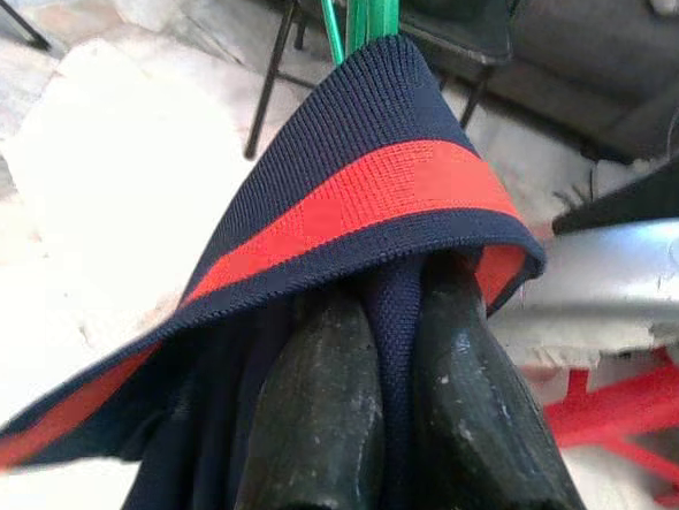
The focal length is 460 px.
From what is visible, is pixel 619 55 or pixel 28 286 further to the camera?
pixel 619 55

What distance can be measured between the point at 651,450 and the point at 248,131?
1027 mm

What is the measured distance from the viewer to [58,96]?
933 mm

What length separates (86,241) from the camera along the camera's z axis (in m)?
0.80

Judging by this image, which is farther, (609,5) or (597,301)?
(609,5)

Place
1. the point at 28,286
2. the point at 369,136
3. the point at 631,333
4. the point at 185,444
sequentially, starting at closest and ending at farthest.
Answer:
the point at 369,136, the point at 185,444, the point at 631,333, the point at 28,286

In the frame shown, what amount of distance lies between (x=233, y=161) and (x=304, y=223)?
952 mm

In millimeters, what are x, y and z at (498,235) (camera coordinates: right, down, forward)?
(24, -3, 70)

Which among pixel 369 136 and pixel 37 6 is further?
pixel 37 6

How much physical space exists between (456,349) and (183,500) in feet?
0.31

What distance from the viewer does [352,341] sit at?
64 mm

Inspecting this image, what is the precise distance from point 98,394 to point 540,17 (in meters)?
1.19

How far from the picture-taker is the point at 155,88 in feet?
3.33

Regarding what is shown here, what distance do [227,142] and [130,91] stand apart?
23.5cm

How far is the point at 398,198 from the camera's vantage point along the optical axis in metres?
0.07

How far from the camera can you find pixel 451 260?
0.263 feet

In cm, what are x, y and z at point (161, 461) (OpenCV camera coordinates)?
(-4.7, 5.5, 12.1)

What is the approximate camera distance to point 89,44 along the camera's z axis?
3.351 ft

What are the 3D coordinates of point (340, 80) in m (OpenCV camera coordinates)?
(0.000, -0.033, 0.086)

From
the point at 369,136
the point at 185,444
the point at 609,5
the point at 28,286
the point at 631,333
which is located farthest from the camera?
the point at 609,5

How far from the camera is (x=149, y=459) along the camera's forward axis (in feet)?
0.40

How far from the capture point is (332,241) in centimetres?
6.9

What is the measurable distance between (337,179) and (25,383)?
0.77 metres
